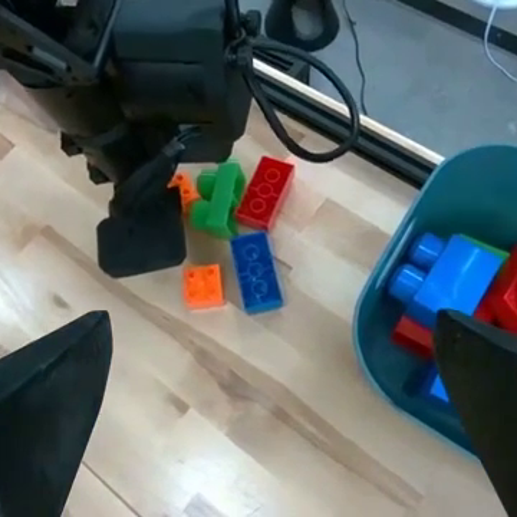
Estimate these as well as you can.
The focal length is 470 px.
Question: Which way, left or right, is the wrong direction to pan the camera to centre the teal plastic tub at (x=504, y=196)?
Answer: left

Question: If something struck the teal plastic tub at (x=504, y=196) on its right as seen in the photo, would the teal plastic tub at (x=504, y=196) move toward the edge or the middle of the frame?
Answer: the middle

